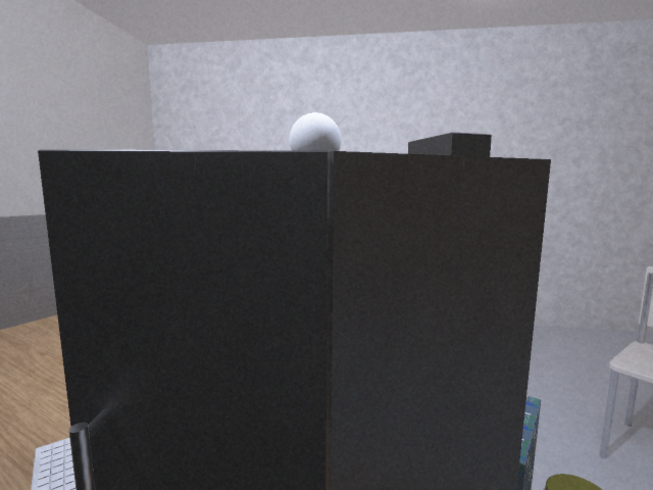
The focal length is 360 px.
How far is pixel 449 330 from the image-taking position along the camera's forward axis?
31.1 centimetres

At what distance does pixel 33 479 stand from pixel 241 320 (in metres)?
0.664

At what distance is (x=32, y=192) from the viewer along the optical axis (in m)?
2.271

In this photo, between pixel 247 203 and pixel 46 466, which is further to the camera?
pixel 46 466

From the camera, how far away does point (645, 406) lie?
2.068 meters

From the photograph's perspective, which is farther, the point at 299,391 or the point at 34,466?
the point at 34,466

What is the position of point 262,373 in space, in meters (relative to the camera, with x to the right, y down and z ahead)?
(-0.048, 0.096, 0.272)

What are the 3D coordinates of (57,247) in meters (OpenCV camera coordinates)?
(-0.191, 0.002, 0.258)

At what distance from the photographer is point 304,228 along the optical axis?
25.4 cm

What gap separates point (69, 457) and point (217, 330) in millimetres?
649

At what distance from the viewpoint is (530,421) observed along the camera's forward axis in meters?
0.497

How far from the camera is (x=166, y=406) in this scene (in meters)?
0.277

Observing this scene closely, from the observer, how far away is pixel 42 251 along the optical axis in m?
1.377

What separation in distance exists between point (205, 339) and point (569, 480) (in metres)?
0.545

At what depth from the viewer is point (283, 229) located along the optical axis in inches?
10.01

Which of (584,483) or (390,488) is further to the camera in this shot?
(584,483)

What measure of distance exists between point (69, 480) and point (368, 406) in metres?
0.629

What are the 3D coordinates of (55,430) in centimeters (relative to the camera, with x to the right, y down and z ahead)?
(-57.2, 39.1, 76.7)

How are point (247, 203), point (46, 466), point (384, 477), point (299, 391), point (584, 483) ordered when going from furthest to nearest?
point (46, 466)
point (584, 483)
point (384, 477)
point (299, 391)
point (247, 203)

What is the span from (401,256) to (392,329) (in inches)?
2.33

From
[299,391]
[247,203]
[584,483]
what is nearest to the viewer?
[247,203]

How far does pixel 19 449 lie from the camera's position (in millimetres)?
710

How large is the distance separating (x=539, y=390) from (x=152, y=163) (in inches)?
103.00
